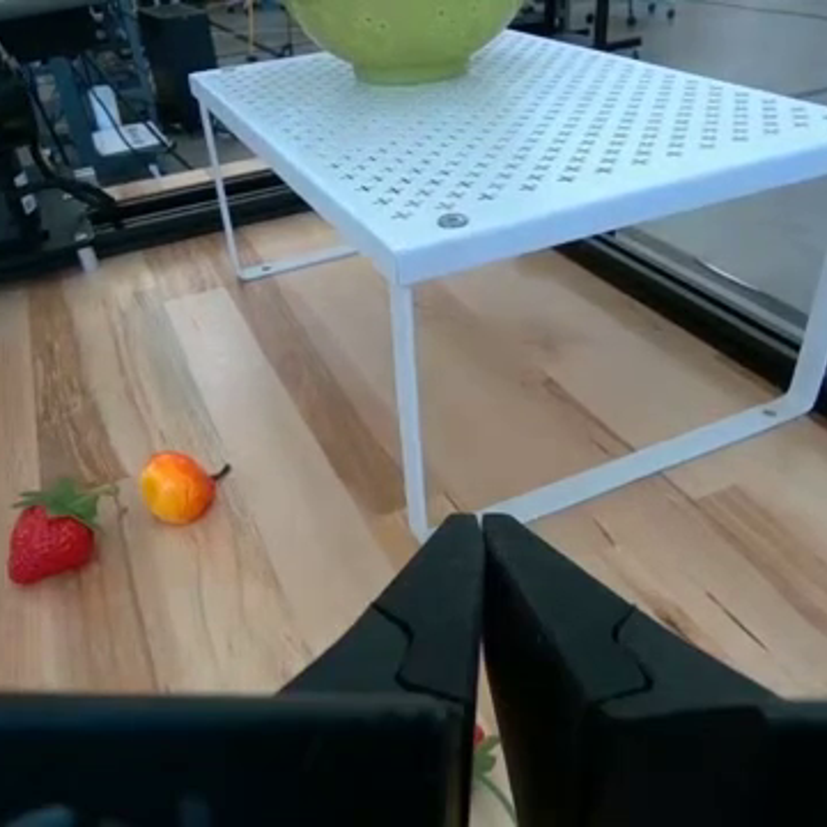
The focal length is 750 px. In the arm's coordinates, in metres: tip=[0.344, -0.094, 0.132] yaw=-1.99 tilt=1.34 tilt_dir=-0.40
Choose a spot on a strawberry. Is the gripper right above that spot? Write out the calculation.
Strawberry: at (53, 536)
Where the gripper would land: below the image
Gap right in the image ≈ -0.167 m
Gap up in the image ≈ 0.142 m
Image right, in the arm's axes = (cos(yaw), sin(yaw)) = (cos(-1.99), sin(-1.99)) = (-0.407, -0.913)
Image up, in the arm's axes = (-sin(yaw), cos(yaw)) = (0.913, -0.407)
Move = gap right × image right + gap up × image up = -0.167 × (-0.407, -0.913) + 0.142 × (0.913, -0.407) = (0.198, 0.095) m
Goal = tip + move = (0.344, -0.094) + (0.198, 0.095) = (0.542, 0.001) m
Distance to move = √(0.198² + 0.095²) = 0.220 m
Lined up (within 0.02 m)? 0.220 ≥ 0.02, so no
